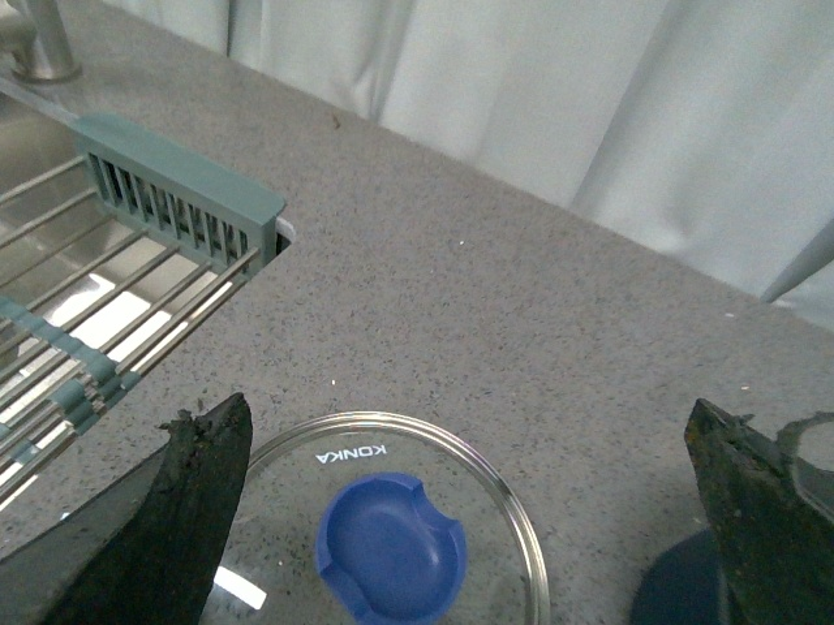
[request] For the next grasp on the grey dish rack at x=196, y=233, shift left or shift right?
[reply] left
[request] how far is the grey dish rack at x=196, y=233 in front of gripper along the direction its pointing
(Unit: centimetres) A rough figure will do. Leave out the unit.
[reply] 34
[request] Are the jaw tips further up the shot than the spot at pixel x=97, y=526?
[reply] yes
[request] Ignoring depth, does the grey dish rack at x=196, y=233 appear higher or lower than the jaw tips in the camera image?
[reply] higher
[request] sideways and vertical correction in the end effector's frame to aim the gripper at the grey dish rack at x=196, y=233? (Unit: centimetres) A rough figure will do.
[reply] left by 20; down by 9
